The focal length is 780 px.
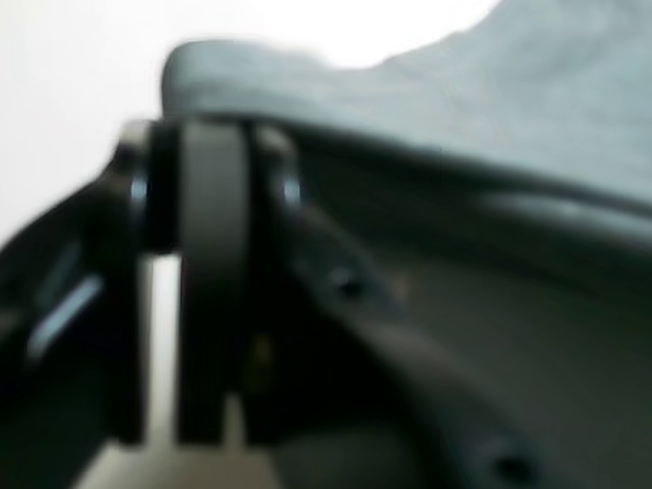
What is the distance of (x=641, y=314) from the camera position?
264 millimetres

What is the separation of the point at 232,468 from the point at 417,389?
0.186 meters

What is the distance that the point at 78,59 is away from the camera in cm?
29.6

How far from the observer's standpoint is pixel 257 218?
0.335 feet

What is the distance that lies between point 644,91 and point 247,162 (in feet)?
0.740

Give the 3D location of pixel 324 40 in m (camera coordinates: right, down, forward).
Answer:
(-0.002, -0.080, 0.310)

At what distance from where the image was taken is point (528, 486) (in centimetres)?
6.6

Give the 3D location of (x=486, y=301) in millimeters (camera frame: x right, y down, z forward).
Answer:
(48, 18, 260)

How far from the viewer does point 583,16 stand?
0.314 metres

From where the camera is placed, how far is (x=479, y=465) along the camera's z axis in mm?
66

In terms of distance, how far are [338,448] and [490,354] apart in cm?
17.5

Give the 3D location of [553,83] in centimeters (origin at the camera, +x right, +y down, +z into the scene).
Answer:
(7.8, -5.7, 29.2)

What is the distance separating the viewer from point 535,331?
258 millimetres

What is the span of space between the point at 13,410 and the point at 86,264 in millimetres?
21

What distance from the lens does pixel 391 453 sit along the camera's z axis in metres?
0.073

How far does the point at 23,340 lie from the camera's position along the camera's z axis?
7.4 cm
